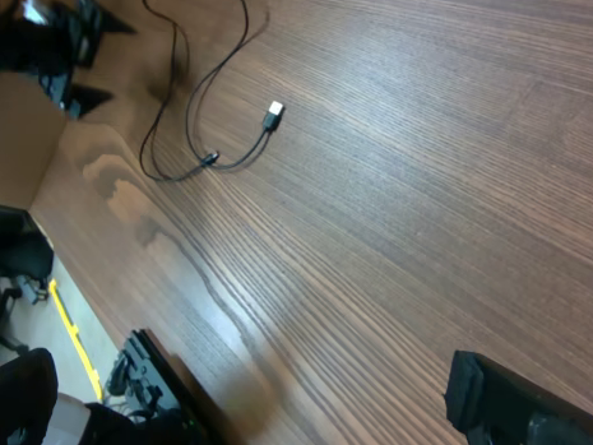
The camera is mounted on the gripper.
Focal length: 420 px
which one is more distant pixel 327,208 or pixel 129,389 Pixel 129,389.
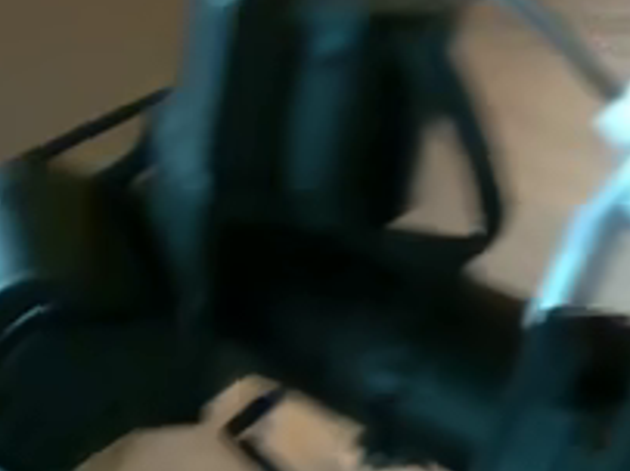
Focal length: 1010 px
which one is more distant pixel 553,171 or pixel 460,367 Pixel 553,171.
